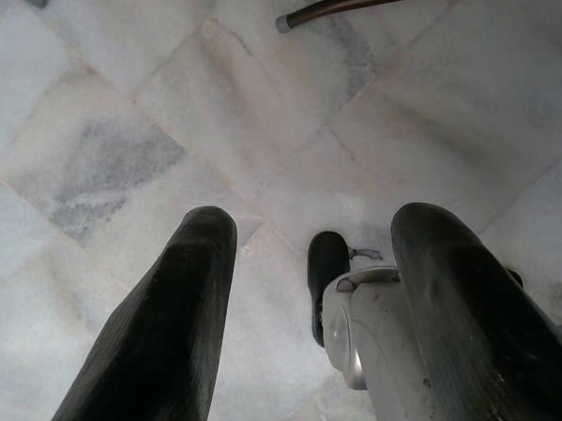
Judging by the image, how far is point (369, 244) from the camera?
649 mm

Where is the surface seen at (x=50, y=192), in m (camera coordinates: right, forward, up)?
(-0.396, 0.665, 0.031)

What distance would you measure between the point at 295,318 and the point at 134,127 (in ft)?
1.390

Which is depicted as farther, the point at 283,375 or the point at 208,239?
the point at 283,375

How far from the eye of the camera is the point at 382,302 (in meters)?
0.232

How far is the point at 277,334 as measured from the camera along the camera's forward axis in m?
0.652

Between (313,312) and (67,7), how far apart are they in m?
0.669

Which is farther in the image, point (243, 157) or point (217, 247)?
point (243, 157)

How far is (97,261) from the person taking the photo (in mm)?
664

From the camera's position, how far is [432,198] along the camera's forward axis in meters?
0.648

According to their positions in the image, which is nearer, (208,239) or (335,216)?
(208,239)

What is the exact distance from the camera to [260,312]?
653 millimetres

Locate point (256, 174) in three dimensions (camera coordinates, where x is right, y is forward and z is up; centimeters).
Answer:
(-4.2, 65.4, 6.0)

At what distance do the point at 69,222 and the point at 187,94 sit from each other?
0.298 m

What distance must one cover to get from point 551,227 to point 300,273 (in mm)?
433

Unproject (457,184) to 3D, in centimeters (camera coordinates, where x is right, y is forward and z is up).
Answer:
(29.9, 64.5, 4.5)

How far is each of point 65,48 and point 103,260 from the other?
370 millimetres

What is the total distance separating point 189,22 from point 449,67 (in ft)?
1.486

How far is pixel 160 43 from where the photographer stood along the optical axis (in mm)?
659

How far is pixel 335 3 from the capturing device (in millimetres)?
561

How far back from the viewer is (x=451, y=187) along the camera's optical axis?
64.5 cm
